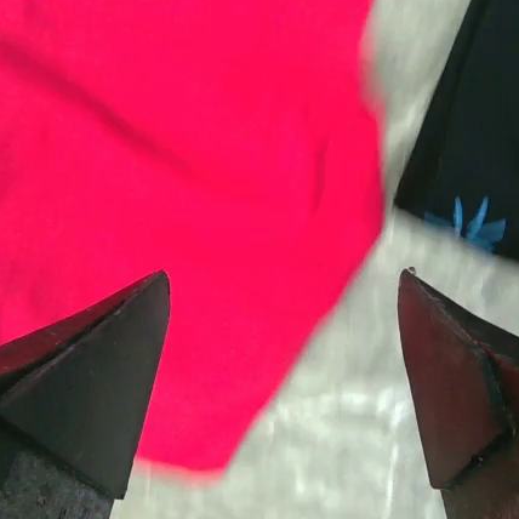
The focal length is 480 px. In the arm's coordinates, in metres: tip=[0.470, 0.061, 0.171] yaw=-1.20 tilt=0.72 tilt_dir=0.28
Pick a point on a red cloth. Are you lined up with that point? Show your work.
Red cloth: at (127, 107)
Where the gripper would land if it went straight down: (271, 217)
Gap right in the picture ≈ -0.084 m
Gap up in the picture ≈ 0.066 m
Picture right, in the arm's axes = (cos(yaw), sin(yaw)) = (cos(-1.20), sin(-1.20)) = (0.362, -0.932)
Picture up, in the arm's axes = (-sin(yaw), cos(yaw)) = (0.932, 0.362)
Move = gap right × picture right + gap up × picture up = -0.084 × (0.362, -0.932) + 0.066 × (0.932, 0.362) = (0.031, 0.102) m
New position = tip + move = (0.470, 0.061) + (0.031, 0.102) = (0.501, 0.163) m
Length of the move = √(0.031² + 0.102²) = 0.107 m
Lined up (within 0.02 m)? 0.107 ≥ 0.02, so no
